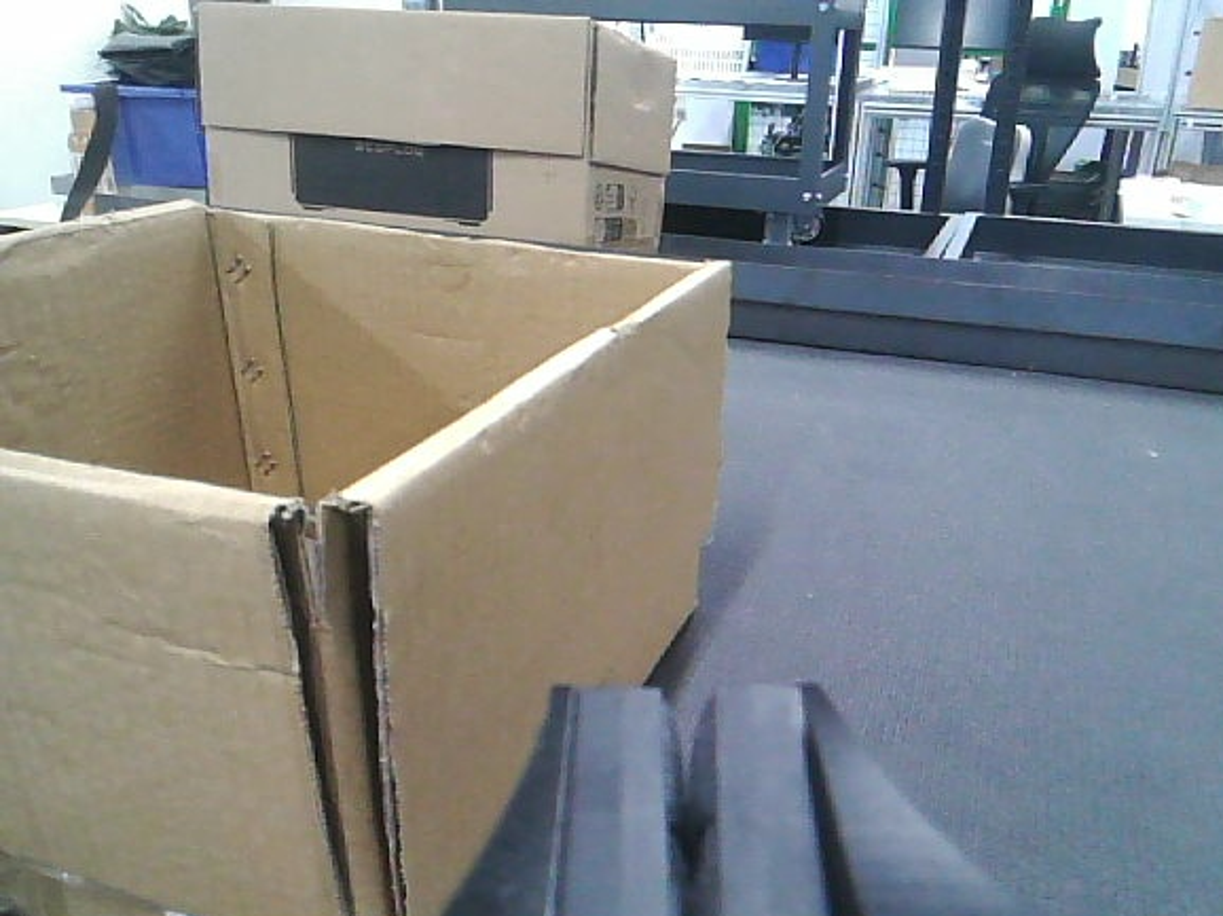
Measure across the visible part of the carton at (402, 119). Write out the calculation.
Real span ≈ 48.3 cm
Edge pixels: (201, 105), (670, 138)
Span in pixels = √((670 − 201)² + (138 − 105)²) = 470 px
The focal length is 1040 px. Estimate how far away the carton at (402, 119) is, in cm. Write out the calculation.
Depth = focal length × real span ÷ span in pixels = 1040 × 48.3 ÷ 470 = 106.9 cm
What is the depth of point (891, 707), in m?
0.495
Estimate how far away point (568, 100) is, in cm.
99.9
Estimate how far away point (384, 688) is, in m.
0.259
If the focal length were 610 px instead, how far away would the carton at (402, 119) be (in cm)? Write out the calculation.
Depth = focal length × real span ÷ span in pixels = 610 × 48.3 ÷ 470 = 62.7 cm
